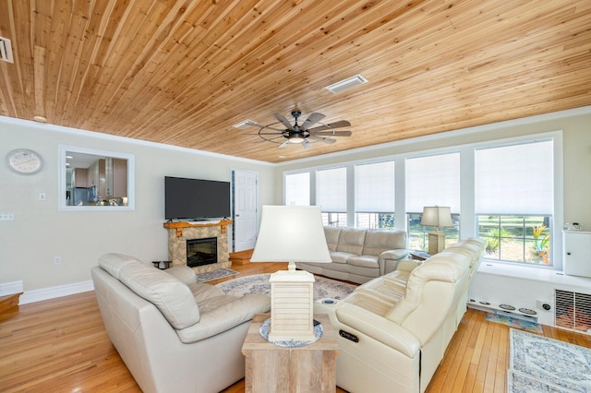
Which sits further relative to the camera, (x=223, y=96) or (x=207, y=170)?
(x=207, y=170)

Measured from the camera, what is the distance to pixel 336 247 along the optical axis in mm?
5176

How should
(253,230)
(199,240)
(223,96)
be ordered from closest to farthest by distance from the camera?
1. (223,96)
2. (199,240)
3. (253,230)

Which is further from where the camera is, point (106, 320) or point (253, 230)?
point (253, 230)

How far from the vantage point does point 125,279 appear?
1.71 meters

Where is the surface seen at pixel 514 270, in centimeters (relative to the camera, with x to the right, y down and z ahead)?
(297, 101, 332)

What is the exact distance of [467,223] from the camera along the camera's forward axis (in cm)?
404

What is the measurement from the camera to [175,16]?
159 centimetres

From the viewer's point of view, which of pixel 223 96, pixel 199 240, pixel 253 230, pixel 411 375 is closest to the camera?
pixel 411 375

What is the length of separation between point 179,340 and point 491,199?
4528mm

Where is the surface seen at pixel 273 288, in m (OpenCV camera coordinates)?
(-0.13, 0.54, 1.44)

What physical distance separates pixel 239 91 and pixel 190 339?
90.8 inches

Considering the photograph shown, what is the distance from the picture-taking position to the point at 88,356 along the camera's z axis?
2252mm

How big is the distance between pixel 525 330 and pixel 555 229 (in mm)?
1521

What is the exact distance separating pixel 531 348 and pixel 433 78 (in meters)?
2.81

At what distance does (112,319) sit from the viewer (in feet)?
6.40

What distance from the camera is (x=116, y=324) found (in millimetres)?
1850

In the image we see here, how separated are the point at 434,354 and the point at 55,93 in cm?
445

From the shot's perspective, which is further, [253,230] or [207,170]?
[253,230]

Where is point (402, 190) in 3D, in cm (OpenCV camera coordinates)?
(212, -12, 487)

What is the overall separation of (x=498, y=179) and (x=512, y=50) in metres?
2.52

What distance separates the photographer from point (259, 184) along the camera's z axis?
7070 millimetres

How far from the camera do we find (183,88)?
255cm
